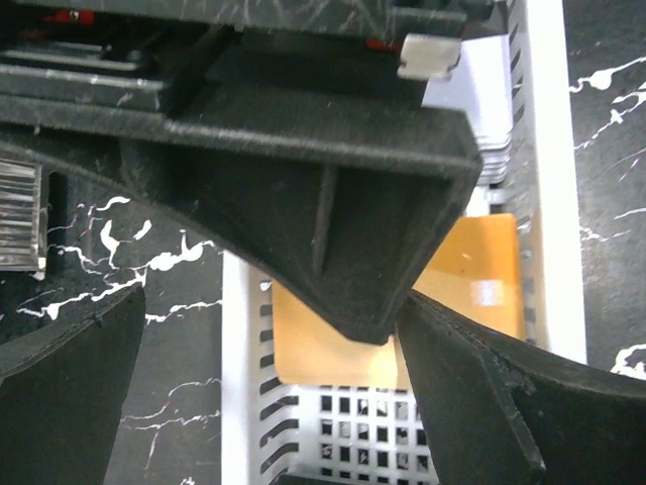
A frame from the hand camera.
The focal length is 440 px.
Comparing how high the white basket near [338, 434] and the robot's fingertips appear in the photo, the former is lower.
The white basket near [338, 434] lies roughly 68 mm from the fingertips.
